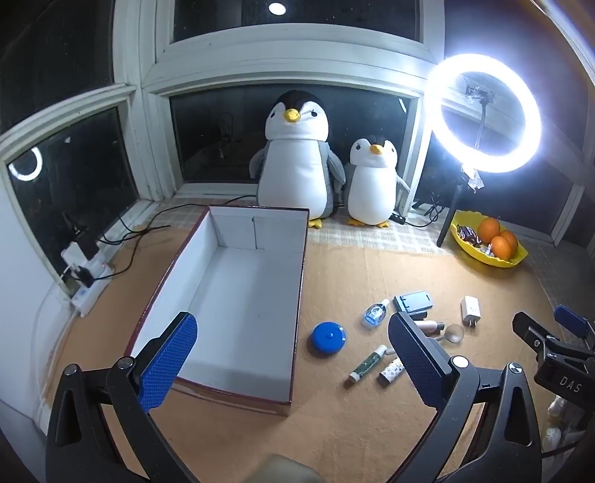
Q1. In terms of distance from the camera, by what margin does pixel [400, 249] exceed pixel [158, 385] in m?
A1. 0.412 m

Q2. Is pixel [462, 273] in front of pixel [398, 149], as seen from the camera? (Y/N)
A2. Y

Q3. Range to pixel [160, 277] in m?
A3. 0.397 m

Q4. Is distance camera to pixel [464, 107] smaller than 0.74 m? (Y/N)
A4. Y

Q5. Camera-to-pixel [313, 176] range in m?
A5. 0.458 m

